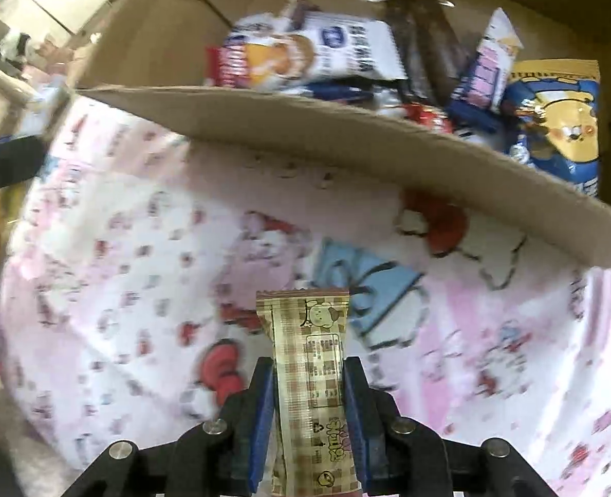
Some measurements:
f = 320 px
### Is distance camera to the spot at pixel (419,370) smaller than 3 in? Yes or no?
no

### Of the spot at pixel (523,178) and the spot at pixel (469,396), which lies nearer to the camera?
the spot at pixel (523,178)

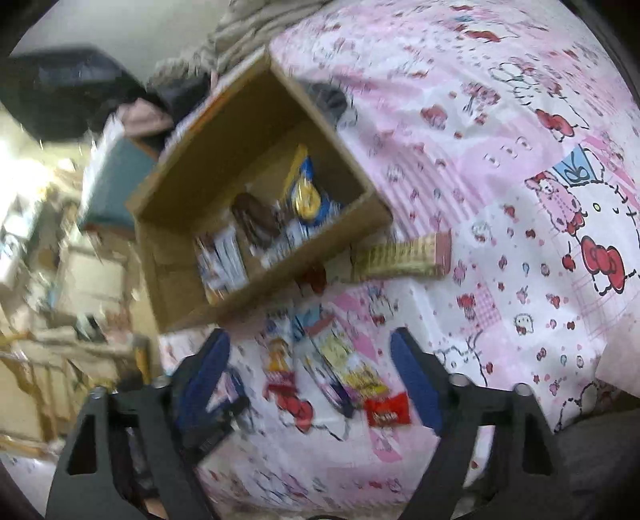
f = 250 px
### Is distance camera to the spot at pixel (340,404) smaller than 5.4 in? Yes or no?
no

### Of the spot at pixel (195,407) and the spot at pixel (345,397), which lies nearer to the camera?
the spot at pixel (195,407)

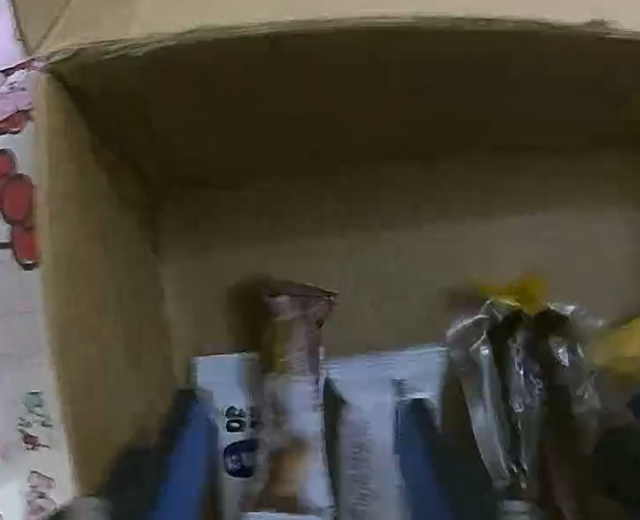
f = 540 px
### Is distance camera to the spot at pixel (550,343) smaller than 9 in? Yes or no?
yes

